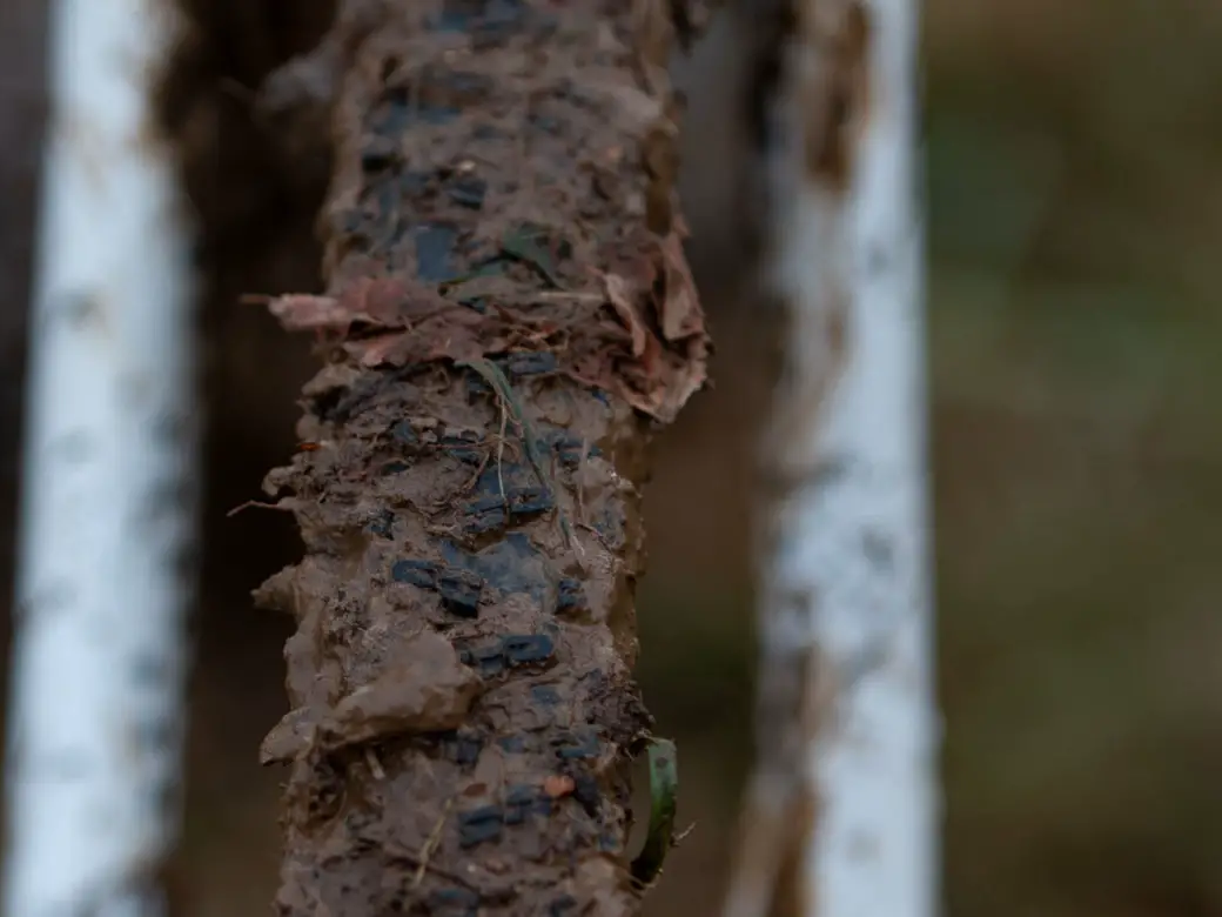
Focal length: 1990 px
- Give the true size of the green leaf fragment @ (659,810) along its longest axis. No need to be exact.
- about 1 in
